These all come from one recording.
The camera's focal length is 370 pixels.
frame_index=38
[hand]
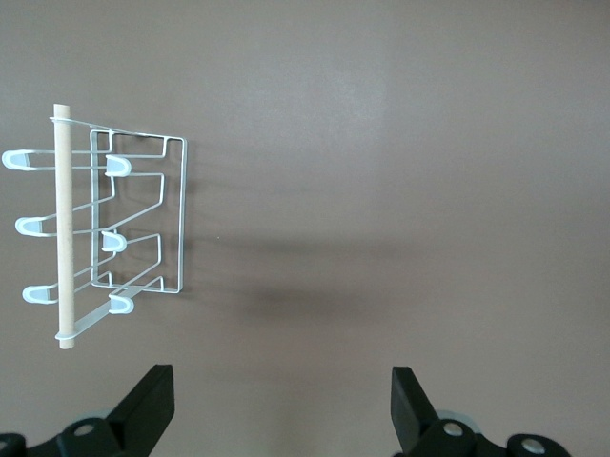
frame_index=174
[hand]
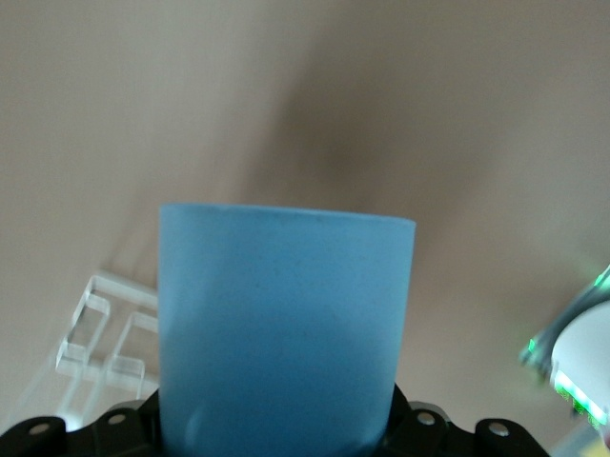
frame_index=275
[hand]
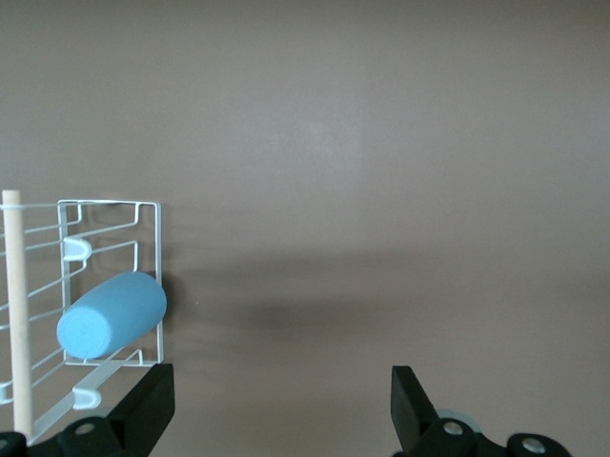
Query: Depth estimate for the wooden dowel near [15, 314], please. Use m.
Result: approximately 0.333 m
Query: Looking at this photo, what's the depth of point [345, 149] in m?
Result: approximately 0.485 m
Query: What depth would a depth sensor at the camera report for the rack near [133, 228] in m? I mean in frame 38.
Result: approximately 0.542 m
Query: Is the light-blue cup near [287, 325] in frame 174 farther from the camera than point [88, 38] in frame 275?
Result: no
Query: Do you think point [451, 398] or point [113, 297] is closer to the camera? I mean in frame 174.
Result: point [113, 297]
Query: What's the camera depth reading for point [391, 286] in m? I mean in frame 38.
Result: approximately 0.553 m
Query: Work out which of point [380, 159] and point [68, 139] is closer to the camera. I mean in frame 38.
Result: point [68, 139]
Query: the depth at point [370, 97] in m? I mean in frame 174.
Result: approximately 0.340 m
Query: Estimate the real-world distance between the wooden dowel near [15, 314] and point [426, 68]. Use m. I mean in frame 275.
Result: approximately 0.527 m
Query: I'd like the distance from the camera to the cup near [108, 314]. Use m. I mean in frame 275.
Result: approximately 0.361 m
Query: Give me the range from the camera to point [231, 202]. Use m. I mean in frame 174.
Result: approximately 0.371 m
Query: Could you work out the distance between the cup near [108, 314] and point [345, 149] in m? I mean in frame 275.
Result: approximately 0.334 m
